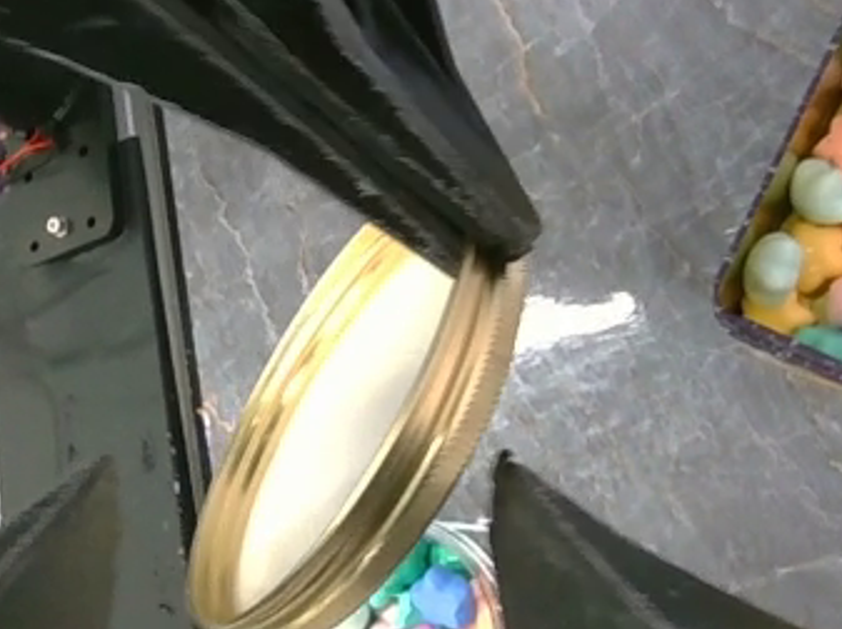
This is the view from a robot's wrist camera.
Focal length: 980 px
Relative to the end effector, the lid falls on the right.
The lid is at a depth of 17 cm.
